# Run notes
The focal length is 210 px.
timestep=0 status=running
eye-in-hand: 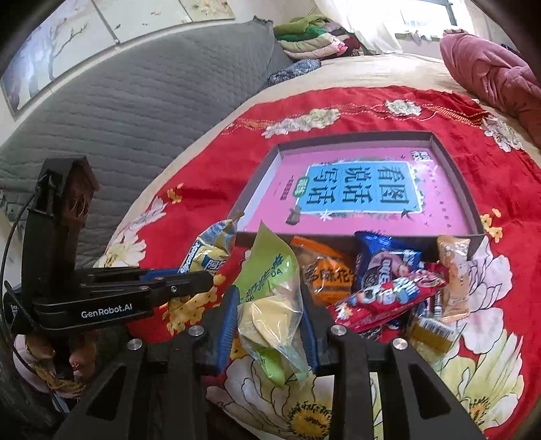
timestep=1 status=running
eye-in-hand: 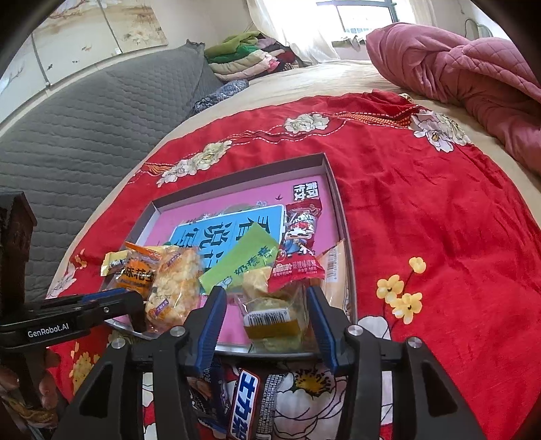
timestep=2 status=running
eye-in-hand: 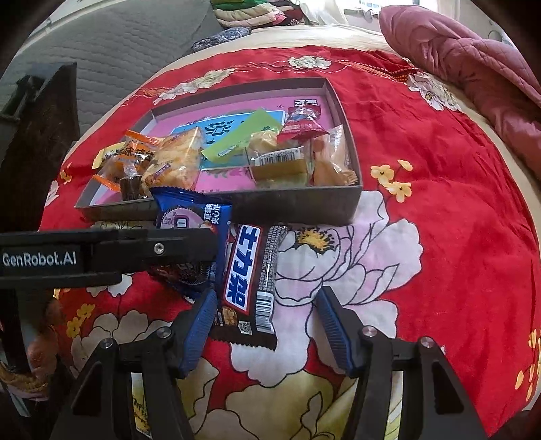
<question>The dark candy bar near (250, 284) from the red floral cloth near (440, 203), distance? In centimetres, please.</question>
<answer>The 3D distance between the dark candy bar near (250, 284) and the red floral cloth near (440, 203) comes to 16.8 cm.</answer>
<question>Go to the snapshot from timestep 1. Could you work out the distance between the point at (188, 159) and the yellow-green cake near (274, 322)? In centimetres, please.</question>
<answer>The segment joining the point at (188, 159) and the yellow-green cake near (274, 322) has a length of 47.0 cm.</answer>
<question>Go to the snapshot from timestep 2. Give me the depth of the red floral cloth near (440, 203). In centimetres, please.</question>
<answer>From the lens, the red floral cloth near (440, 203) is about 13.5 cm away.</answer>
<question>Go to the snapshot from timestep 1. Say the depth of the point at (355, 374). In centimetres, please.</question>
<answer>The point at (355, 374) appears at a camera distance of 4.9 cm.</answer>
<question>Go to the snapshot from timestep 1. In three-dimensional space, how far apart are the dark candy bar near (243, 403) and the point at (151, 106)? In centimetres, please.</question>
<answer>The real-world distance between the dark candy bar near (243, 403) and the point at (151, 106) is approximately 122.0 cm.</answer>
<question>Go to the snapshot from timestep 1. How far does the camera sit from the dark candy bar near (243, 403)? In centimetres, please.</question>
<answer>The dark candy bar near (243, 403) appears at a camera distance of 9.8 cm.</answer>
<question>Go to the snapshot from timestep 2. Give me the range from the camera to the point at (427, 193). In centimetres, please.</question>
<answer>Along the camera's viewing axis, the point at (427, 193) is 14.6 cm out.</answer>
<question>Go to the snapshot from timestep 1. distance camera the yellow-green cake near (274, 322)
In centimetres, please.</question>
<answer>From where the picture was taken, the yellow-green cake near (274, 322) is about 11.5 cm away.</answer>
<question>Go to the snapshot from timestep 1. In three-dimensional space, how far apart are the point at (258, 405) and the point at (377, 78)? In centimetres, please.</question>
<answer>distance from the point at (258, 405) to the point at (377, 78) is roughly 99.7 cm</answer>
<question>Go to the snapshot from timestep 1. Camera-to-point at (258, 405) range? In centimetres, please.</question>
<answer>The z-distance from the camera to the point at (258, 405) is 9.5 cm.</answer>
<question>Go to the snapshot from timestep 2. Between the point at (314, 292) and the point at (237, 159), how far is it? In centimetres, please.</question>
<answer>The 3D distance between the point at (237, 159) and the point at (314, 292) comes to 13.1 cm.</answer>
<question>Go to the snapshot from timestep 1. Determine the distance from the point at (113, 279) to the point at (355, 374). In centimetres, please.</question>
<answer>The point at (113, 279) and the point at (355, 374) sit about 25.2 cm from each other.</answer>
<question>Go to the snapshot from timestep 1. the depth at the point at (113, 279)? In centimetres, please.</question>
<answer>From where the picture was taken, the point at (113, 279) is about 18.5 cm away.</answer>
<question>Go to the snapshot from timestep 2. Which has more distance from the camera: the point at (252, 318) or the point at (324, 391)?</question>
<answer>Between the point at (324, 391) and the point at (252, 318), the object deeper in the scene is the point at (252, 318).</answer>
